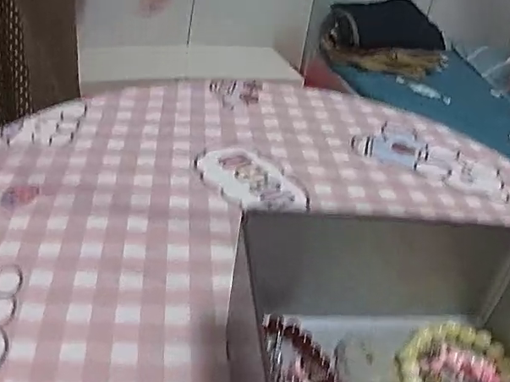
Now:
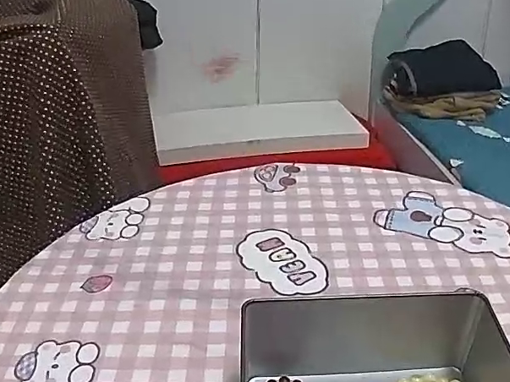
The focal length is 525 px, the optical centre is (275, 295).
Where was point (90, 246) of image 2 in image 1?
[11, 154]
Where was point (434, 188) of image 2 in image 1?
[411, 123]
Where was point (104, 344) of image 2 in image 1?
[28, 270]
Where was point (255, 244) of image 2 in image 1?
[216, 160]
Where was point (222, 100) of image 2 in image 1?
[151, 37]
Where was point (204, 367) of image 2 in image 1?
[163, 303]
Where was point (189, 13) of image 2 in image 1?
out of view
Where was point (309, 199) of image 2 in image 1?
[276, 117]
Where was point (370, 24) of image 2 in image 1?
out of view
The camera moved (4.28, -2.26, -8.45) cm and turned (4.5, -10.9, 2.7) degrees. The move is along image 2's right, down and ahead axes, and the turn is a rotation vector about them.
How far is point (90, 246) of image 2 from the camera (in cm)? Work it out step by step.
Match in image 1: (11, 154)
Lens distortion: too large to triangulate
Estimated depth ≈ 46.0 cm
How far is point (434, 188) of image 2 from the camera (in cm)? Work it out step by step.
Match in image 1: (411, 123)
Lens distortion: too large to triangulate
Estimated depth ≈ 53.4 cm
